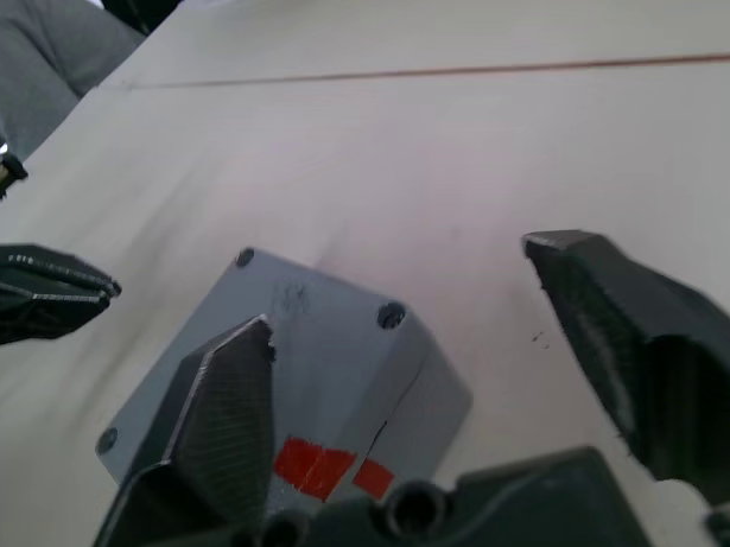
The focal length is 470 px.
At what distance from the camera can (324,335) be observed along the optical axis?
113mm

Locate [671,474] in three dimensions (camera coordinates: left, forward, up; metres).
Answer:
(-0.044, 0.066, -0.029)

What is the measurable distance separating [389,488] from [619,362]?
6.9cm

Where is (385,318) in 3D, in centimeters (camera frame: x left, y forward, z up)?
(-0.5, 10.9, -1.1)

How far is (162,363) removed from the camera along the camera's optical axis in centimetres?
13.9

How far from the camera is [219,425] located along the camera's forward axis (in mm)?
76

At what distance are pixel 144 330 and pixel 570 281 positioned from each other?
0.19 m

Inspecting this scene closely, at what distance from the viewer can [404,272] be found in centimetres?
17.3

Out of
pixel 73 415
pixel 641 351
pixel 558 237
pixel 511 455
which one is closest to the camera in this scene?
pixel 641 351

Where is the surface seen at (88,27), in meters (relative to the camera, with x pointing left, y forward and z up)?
(0.503, 0.823, 0.447)

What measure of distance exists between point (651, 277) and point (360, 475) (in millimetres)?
73

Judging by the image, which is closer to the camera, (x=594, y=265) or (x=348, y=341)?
(x=594, y=265)

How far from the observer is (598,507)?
0.153 feet

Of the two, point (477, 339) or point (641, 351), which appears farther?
point (477, 339)

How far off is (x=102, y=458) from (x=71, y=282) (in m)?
0.09

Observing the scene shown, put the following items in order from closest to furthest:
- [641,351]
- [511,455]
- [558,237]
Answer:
[641,351]
[558,237]
[511,455]

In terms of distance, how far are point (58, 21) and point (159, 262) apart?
2.750 feet

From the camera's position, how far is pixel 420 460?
0.409 feet

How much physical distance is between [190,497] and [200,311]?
8.2cm

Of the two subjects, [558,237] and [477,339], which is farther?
[477,339]

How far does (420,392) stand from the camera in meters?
0.12

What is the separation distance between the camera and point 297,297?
12.4 centimetres

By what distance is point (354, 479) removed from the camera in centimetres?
10.5
